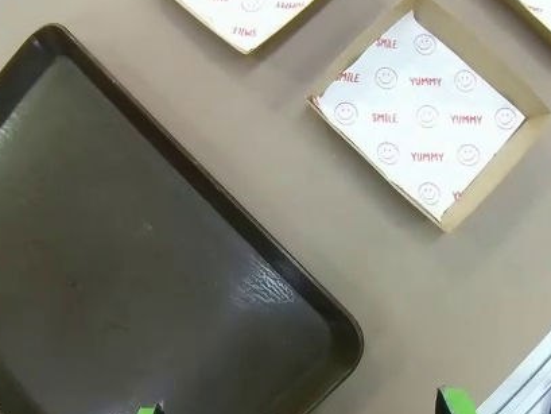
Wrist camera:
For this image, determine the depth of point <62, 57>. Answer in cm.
40.0 centimeters

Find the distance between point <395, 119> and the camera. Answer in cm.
36.7 centimeters

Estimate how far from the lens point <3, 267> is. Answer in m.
0.393 meters

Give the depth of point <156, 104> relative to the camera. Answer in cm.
39.0 centimeters

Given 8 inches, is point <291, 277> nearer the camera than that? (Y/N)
N

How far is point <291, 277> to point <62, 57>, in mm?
281 millimeters

